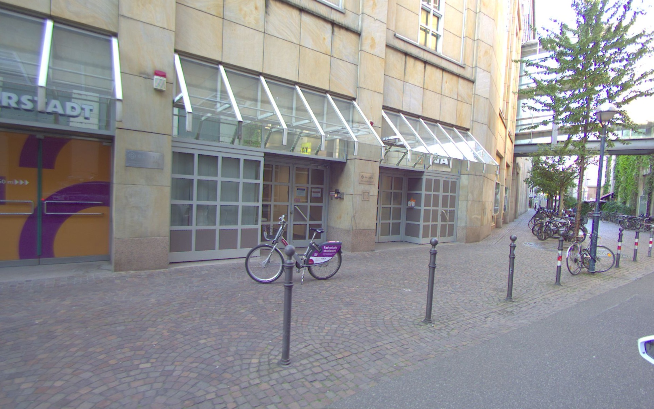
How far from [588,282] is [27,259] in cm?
1088

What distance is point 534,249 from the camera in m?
10.9

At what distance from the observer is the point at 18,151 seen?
571cm

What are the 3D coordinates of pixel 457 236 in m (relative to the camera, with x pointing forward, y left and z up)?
(12.09, -4.61, -1.01)

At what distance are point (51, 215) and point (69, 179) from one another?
684 mm

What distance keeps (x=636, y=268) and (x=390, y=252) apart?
21.6ft

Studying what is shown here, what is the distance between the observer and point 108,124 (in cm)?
583

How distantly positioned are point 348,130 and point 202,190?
11.1 ft

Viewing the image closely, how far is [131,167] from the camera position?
18.9 feet

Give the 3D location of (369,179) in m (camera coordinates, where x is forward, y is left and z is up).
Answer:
(9.03, -1.08, 0.70)

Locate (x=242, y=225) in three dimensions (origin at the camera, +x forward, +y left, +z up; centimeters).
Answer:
(740, 192, -39)

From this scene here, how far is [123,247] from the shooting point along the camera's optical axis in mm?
5790

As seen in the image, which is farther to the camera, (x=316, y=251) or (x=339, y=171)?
(x=339, y=171)

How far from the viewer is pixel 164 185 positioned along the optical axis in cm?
612

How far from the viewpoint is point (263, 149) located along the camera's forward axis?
300 inches

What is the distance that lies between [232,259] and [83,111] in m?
3.67

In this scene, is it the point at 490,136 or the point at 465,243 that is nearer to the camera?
the point at 465,243

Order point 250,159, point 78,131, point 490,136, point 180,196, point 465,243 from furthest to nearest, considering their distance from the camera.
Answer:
point 490,136 → point 465,243 → point 250,159 → point 180,196 → point 78,131

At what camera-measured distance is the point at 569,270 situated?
7.90 meters

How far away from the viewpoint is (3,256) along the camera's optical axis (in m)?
5.68

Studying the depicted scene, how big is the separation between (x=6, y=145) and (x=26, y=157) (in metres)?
0.30

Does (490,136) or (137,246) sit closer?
(137,246)

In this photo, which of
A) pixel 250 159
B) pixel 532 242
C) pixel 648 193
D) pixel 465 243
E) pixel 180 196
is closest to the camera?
pixel 180 196
